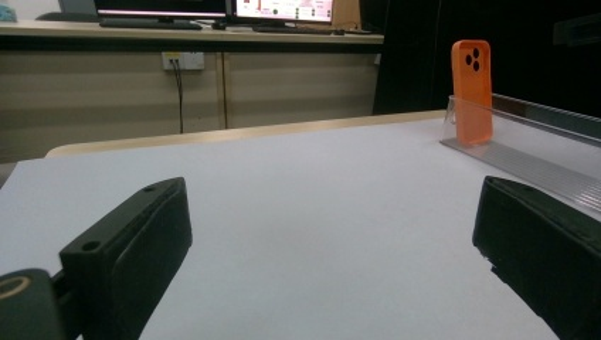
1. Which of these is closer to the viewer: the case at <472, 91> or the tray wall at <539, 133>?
The tray wall
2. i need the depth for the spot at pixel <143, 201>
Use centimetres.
Roughly 7.5 centimetres
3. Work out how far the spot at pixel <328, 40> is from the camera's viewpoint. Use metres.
Roughly 1.408 metres
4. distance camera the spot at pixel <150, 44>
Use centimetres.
Roughly 122.0 centimetres
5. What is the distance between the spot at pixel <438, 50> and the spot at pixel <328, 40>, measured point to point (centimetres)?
Roughly 52.5 centimetres
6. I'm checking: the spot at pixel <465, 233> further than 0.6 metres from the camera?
No
